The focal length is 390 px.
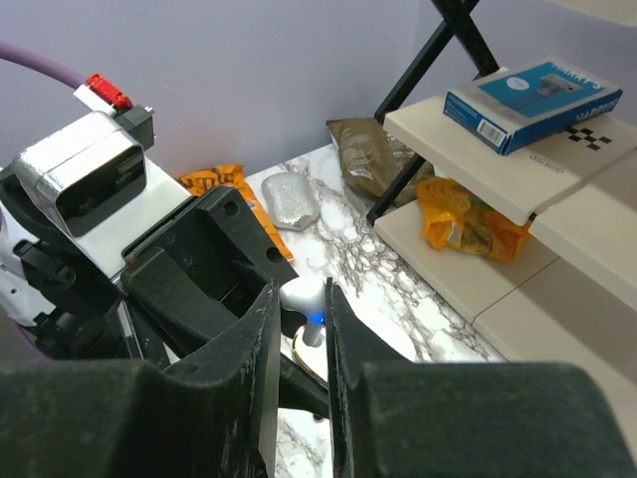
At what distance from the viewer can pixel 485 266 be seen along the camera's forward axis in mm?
609

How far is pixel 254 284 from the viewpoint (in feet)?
0.701

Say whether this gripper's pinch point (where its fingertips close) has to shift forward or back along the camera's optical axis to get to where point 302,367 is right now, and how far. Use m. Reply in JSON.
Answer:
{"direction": "forward", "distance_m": 0.035}

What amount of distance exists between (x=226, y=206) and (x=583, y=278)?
0.599 metres

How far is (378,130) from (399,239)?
28.6 cm

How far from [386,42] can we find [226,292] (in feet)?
2.578

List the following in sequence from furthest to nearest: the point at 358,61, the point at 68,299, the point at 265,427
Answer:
the point at 358,61
the point at 68,299
the point at 265,427

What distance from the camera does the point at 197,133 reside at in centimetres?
73.3

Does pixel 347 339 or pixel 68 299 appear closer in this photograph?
pixel 347 339

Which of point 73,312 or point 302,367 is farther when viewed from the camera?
point 73,312

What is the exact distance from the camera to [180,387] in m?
0.042

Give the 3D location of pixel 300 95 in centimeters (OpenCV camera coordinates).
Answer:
(-4.3, -29.8, 79.8)

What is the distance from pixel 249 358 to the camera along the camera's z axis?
7.9cm

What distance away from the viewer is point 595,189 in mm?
421

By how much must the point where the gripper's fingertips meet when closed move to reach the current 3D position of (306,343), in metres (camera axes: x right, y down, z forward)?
(-0.001, 0.028, 0.034)

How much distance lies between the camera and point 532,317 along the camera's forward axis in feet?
1.795

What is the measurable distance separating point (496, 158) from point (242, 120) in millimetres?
494

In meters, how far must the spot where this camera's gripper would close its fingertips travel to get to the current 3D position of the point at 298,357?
0.047

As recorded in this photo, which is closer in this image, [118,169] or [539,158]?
[118,169]

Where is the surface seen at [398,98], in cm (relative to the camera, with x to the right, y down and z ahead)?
(10.8, -19.8, 54.1)

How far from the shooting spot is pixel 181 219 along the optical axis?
0.629ft

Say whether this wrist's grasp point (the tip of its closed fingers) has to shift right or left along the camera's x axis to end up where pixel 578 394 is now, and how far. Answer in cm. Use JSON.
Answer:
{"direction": "right", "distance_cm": 2.7}

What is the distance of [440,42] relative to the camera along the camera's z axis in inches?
20.05

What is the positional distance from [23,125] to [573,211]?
0.741 metres

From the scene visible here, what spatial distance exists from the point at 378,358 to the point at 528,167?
44.5 cm

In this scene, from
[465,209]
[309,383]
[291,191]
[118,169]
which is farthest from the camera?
[291,191]

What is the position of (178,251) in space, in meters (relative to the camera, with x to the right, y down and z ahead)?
(-0.070, 0.005, 0.193)
